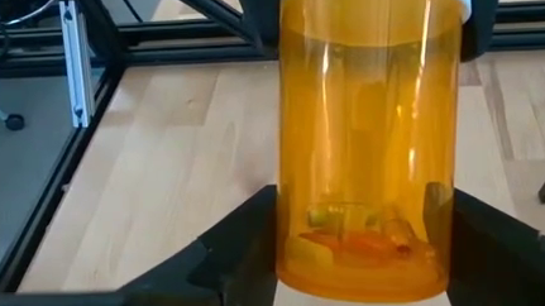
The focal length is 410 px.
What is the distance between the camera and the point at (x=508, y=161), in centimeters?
38.9 centimeters
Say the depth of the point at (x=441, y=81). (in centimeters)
7.8 centimeters
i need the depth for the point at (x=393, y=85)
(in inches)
3.0 inches
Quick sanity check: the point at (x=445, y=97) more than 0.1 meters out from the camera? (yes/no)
no
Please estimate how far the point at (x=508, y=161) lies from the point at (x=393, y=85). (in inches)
15.0 inches
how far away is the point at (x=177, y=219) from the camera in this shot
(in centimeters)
43.3 centimeters
